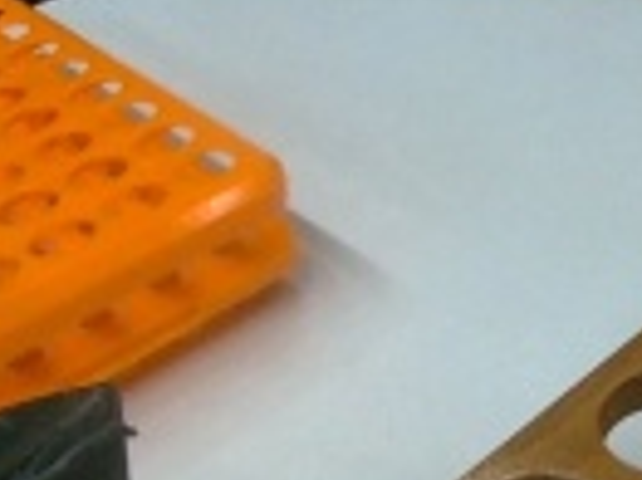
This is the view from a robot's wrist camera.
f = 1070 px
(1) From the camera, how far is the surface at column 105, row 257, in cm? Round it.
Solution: Around 30cm
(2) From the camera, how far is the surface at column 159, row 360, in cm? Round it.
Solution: Around 33cm
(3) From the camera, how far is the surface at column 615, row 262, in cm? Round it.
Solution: Around 33cm
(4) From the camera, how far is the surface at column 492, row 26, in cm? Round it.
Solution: Around 47cm
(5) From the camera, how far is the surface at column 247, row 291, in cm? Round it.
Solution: Around 33cm
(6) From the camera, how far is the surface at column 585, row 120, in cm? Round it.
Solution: Around 40cm
